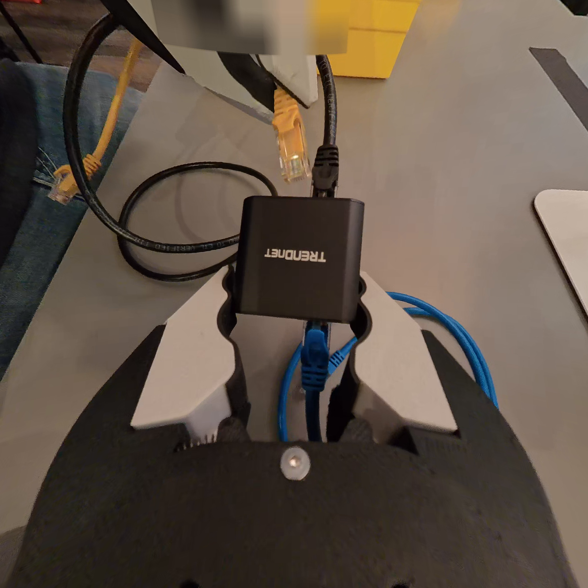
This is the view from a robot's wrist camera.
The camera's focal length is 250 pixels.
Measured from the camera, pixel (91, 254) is 21.9 cm away.
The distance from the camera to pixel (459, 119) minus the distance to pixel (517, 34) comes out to -10.7 cm.
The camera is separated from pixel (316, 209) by 10.0 cm.
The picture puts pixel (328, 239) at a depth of 9.8 cm.
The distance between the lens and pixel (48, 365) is 17.9 cm.
